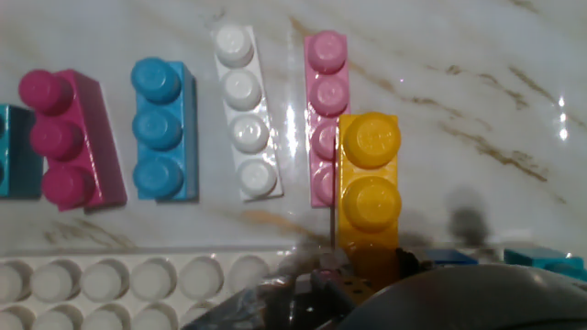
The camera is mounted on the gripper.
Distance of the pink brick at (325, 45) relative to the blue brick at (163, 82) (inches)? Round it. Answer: roughly 4in
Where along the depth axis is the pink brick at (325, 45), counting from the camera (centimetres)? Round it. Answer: About 28cm.
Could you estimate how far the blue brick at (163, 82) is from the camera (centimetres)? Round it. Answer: Close to 26cm.
